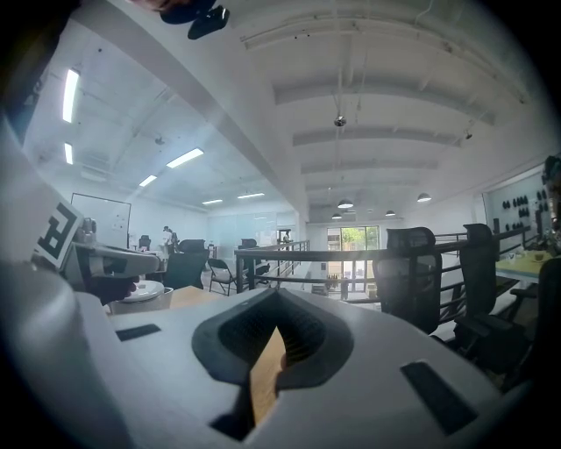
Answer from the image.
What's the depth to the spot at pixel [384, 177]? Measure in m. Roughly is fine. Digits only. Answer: 4.4
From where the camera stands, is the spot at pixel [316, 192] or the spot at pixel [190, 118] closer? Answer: spot at pixel [190, 118]
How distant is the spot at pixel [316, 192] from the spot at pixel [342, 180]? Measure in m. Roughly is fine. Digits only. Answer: 1.3
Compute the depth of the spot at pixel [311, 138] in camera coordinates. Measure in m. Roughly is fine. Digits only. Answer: 3.1
